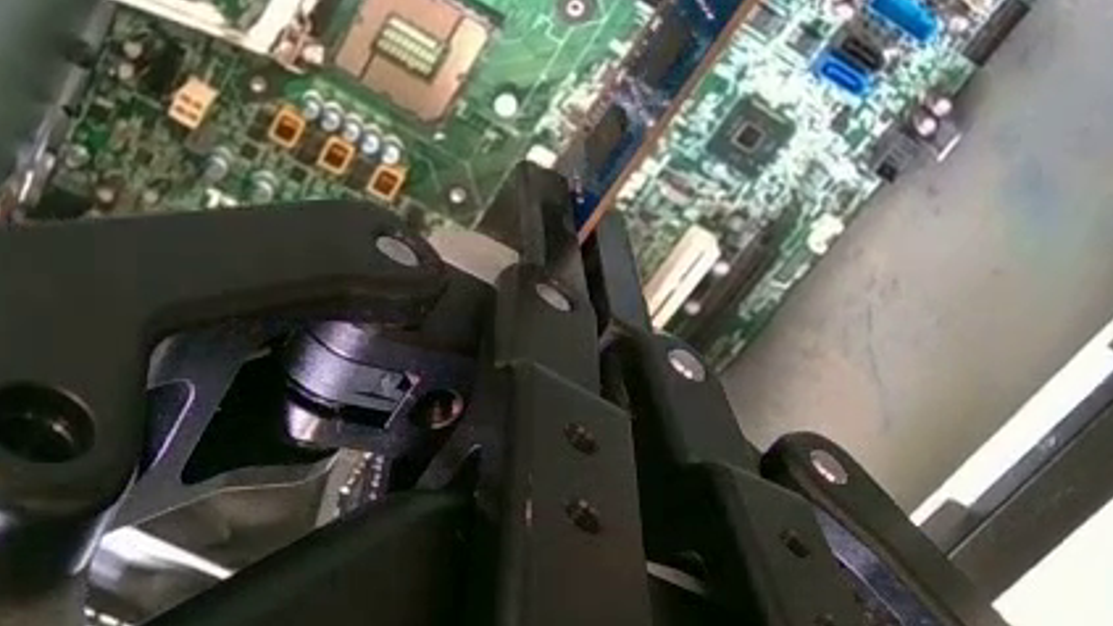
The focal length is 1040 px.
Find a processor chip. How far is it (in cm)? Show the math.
Pixel: (414, 43)
Edges: (358, 13), (468, 76)
Size in pixels = √((468 - 358)² + (76 - 13)²) = 127 px
True size ≈ 3.9 cm
Distance from the camera = focal length × true size / size in pixels = 1040 × 3.9 / 127 = 31.9 cm
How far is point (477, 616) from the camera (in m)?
0.072
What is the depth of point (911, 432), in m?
0.280
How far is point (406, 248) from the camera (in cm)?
11.8
